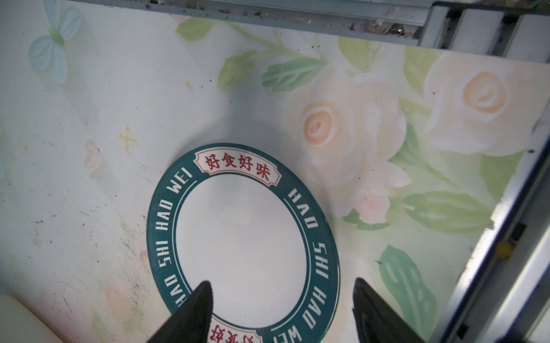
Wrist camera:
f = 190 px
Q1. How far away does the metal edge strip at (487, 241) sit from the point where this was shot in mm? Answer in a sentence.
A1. Its depth is about 118 mm.

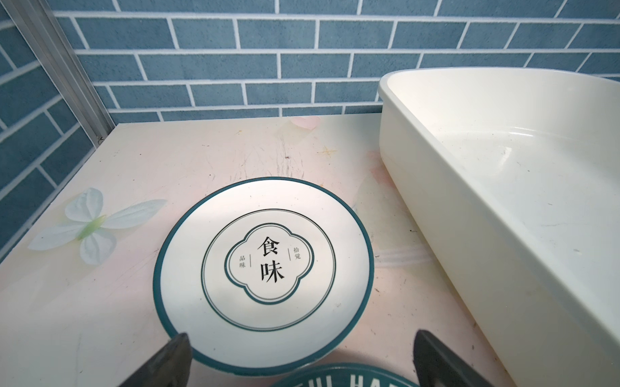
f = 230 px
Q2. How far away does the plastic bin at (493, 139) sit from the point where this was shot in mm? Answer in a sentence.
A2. Its depth is about 359 mm.

